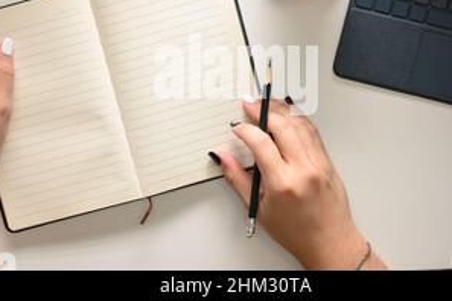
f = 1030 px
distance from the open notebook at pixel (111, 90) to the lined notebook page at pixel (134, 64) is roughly 3.2 cm
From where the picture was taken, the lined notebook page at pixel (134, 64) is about 96.6 cm away.
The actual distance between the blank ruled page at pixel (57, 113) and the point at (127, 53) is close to 8.5 cm.
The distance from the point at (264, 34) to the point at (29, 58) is 22.2 cm.
